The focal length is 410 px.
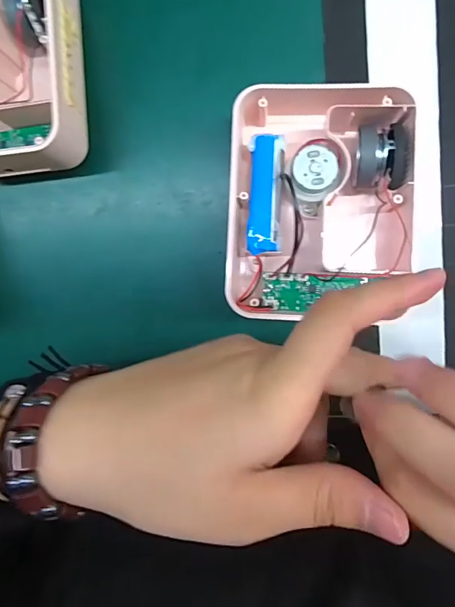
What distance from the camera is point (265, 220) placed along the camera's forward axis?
0.227 m

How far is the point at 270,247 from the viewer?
0.231m

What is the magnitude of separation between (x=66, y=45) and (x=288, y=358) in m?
0.224

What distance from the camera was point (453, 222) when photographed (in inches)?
9.95

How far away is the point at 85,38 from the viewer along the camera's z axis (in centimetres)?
25.0

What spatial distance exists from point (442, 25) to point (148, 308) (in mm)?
265

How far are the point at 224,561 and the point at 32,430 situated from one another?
0.098 metres

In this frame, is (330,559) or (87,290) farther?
(87,290)

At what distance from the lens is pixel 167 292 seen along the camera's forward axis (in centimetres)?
29.6

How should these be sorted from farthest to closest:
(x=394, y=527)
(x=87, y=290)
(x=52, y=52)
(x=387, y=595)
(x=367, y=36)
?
(x=87, y=290)
(x=367, y=36)
(x=52, y=52)
(x=387, y=595)
(x=394, y=527)

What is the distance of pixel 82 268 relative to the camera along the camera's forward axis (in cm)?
29.9

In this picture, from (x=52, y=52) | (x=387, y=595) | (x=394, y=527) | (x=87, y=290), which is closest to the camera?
(x=394, y=527)

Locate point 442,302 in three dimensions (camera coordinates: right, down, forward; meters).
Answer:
(0.137, -0.003, 0.263)

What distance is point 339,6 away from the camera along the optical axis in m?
0.235

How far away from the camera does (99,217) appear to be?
0.918 feet

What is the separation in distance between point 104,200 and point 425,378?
0.752 feet

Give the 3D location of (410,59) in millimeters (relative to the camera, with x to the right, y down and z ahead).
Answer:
(113, -152, 238)

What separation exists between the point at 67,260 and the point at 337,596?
25.2 cm

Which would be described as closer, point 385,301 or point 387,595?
point 385,301

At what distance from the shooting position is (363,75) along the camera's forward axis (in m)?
0.240

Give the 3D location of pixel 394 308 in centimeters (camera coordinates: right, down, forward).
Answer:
(5.6, 0.1, 13.8)

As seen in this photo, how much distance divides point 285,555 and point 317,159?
190mm

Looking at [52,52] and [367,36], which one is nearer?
[52,52]
